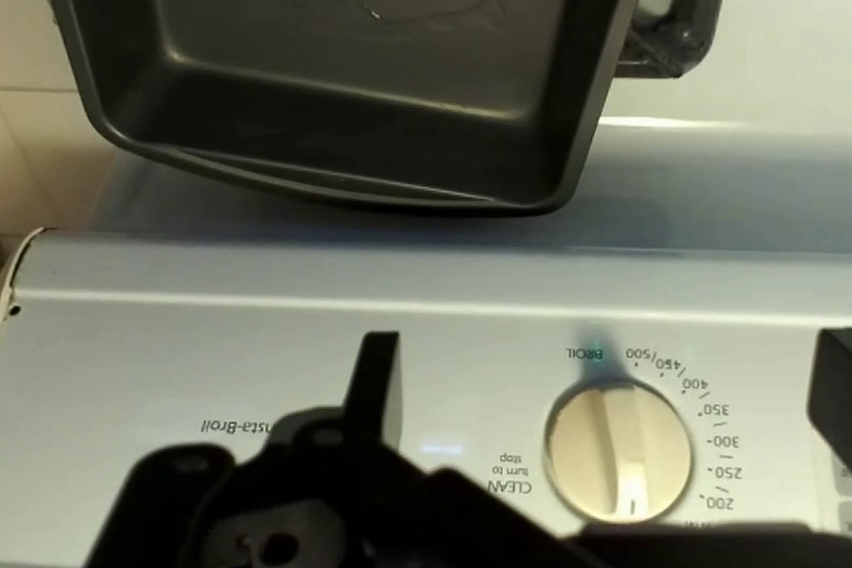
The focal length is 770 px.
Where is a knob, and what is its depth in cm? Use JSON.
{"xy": [617, 440], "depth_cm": 27.0}
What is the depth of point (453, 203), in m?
0.352
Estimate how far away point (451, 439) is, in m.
0.281
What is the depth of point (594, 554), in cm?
8.5
